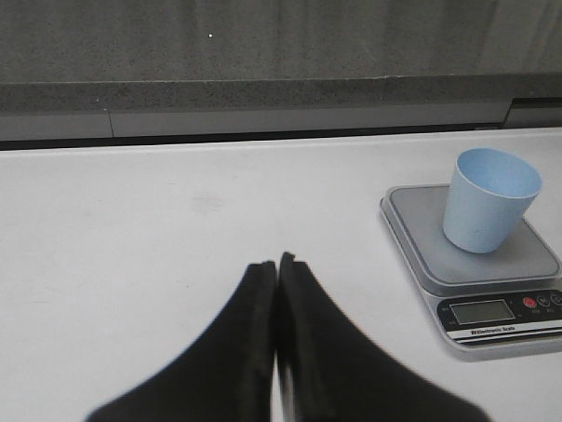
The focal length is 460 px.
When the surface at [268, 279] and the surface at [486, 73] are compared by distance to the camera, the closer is the surface at [268, 279].
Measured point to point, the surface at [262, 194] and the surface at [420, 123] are 29 cm apart.
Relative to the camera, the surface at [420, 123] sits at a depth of 69 cm.
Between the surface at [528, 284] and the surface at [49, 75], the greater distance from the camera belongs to the surface at [49, 75].
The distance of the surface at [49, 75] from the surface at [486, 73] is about 58 cm.
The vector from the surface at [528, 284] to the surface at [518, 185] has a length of 9 cm.
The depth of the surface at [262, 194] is 56 cm.
